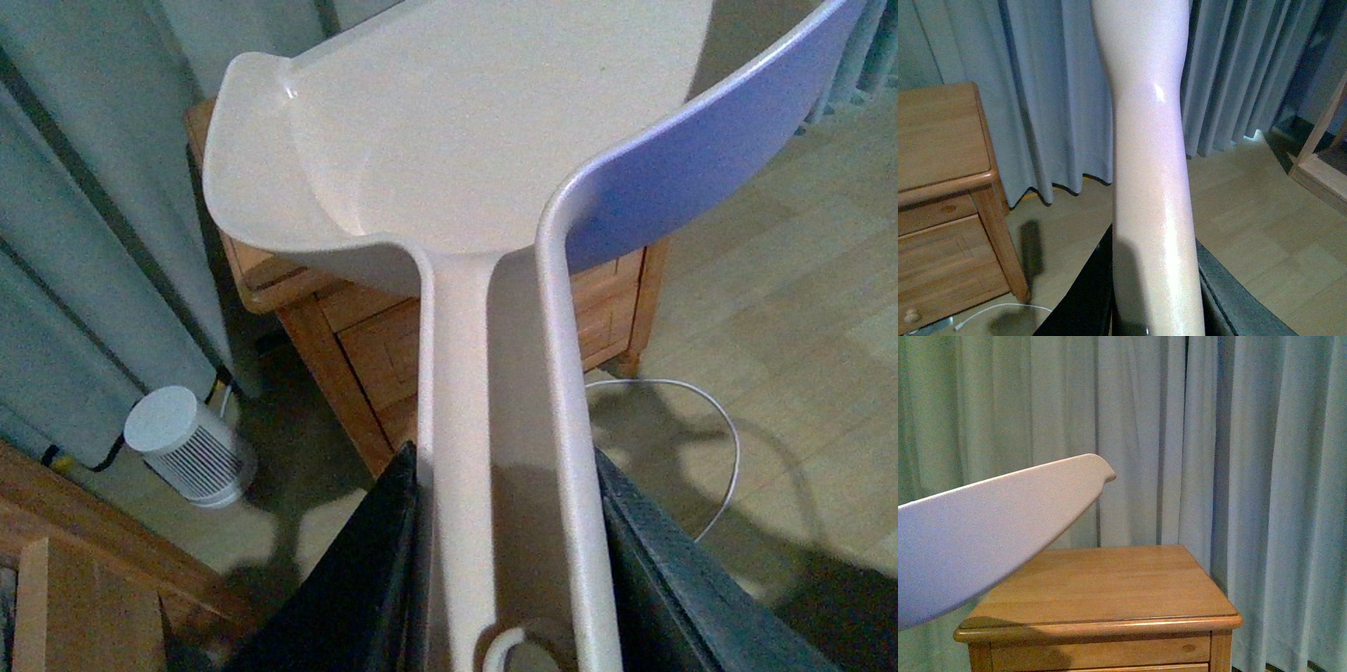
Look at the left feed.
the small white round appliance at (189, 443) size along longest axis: 206 mm
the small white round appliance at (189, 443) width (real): 114 mm
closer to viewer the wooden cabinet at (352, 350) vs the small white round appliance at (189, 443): the wooden cabinet
